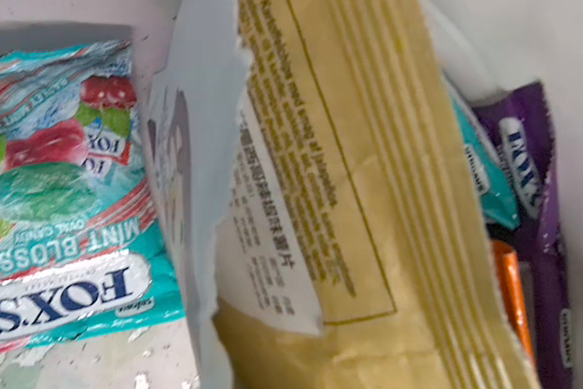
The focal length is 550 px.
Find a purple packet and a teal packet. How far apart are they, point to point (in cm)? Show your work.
Purple packet: at (514, 120), depth ≈ 25.0 cm
Teal packet: at (30, 170), depth ≈ 29.1 cm
Offset in the image plane ≈ 23.5 cm
Depth offset = 29.1 − 25.0 = 4.1 cm
Total distance = √(offset in the image plane² + depth offset²) = √(23.5² + 4.1²) = 23.9 cm
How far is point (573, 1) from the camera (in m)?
0.191
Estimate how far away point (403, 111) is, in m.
0.087
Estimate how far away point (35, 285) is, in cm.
29.8
